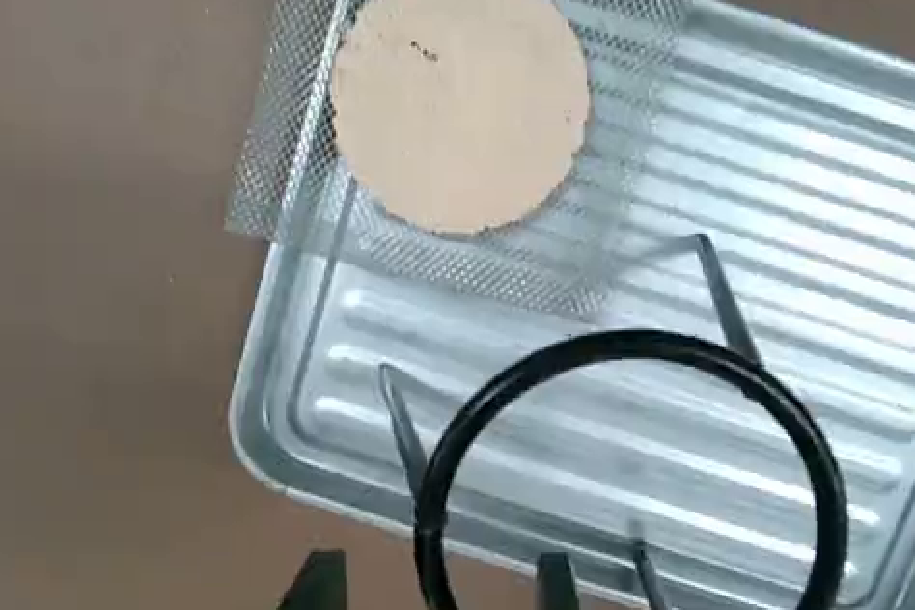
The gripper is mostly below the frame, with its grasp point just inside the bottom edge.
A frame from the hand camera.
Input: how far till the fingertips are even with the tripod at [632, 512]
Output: 111 mm
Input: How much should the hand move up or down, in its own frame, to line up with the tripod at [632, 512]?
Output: down by 23 mm
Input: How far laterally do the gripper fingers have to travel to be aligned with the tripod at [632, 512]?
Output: right by 60 mm
